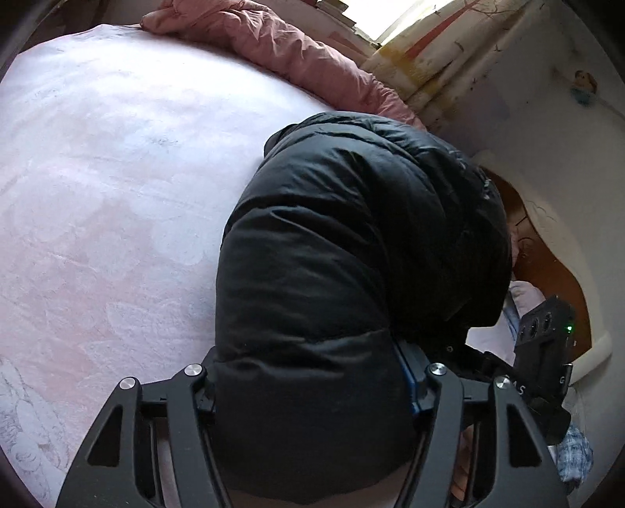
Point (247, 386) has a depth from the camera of 66 mm.
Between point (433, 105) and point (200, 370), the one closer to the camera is point (200, 370).
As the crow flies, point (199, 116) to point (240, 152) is 78 mm.
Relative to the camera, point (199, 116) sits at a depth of 219 mm.
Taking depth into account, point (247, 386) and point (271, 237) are 53 mm apart.
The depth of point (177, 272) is 116 mm.
